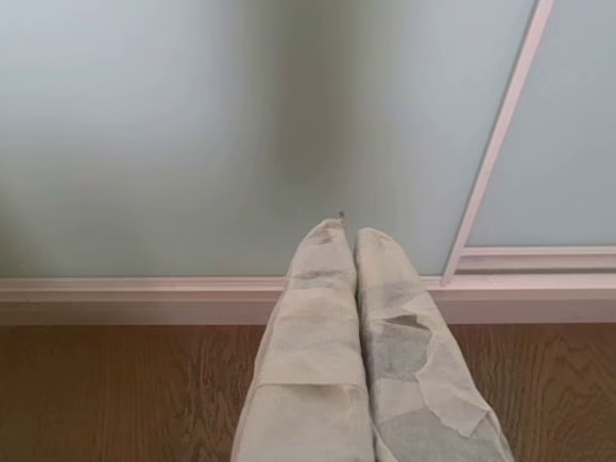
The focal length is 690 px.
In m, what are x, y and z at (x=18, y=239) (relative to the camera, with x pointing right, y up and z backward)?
(-0.324, -0.010, -0.753)

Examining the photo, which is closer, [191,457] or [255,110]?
[255,110]

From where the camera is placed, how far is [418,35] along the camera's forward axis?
21.55 inches

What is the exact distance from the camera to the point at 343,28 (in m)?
0.54

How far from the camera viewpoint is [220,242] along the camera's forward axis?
0.77 meters

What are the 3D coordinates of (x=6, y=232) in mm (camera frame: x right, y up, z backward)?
(-332, -2, -741)

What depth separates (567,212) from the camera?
738mm

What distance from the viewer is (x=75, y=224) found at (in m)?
0.73

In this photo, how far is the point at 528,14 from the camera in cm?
53.5

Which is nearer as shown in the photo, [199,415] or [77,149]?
[77,149]

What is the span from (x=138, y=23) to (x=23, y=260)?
378 millimetres

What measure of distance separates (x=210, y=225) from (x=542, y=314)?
0.45 meters

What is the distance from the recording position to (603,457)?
80.5 centimetres

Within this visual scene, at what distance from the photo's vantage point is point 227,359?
33.79 inches

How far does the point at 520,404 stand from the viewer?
2.757 ft

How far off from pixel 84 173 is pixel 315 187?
0.23 meters

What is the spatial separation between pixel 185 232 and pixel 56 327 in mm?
263

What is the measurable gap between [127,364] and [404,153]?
443 millimetres

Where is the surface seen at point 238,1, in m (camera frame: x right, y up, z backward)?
(-0.052, 0.168, -0.517)

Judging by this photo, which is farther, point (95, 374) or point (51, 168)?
point (95, 374)

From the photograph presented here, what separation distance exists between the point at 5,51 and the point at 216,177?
21.8cm
